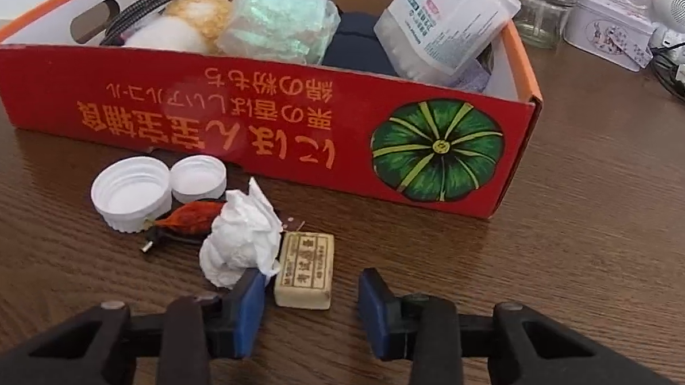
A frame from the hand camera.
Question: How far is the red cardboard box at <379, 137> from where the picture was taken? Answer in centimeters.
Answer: 18.7 centimeters

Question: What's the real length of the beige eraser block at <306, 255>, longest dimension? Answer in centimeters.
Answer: 2.9 centimeters

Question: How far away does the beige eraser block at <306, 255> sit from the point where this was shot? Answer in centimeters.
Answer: 15.8 centimeters

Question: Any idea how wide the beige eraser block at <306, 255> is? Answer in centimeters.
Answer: 1.9 centimeters

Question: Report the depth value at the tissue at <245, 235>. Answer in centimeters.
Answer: 15.0 centimeters

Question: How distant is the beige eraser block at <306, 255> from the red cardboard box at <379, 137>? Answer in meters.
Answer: 0.064 meters

